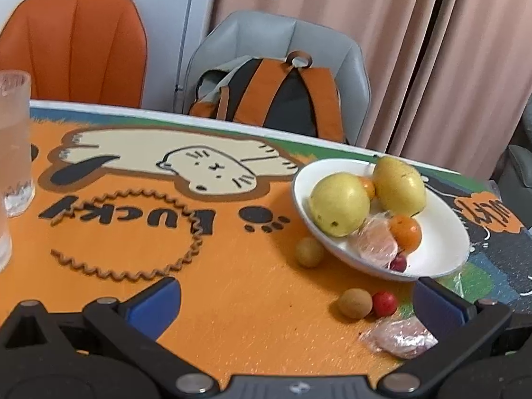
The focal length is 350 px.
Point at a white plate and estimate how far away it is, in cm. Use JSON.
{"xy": [443, 251], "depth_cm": 36.4}
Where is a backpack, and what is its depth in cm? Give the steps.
Position in the image: (287, 94)
Opposite edges: (201, 75), (339, 100)
Apparent span = √((339 − 201)² + (100 − 75)²) = 140 px
Real span ≈ 33.8 cm
Distance from the camera = focal length × real span ÷ apparent span = 350 × 33.8 ÷ 140 = 84.5 cm
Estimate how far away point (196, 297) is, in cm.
26.2
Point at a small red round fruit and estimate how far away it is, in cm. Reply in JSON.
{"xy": [385, 302], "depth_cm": 28.0}
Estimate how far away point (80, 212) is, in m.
0.30
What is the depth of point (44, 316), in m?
0.07
